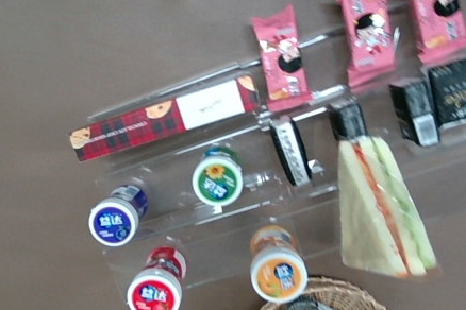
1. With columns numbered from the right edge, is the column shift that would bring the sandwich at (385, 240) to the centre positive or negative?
Positive
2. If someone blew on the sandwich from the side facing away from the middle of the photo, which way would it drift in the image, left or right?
Left
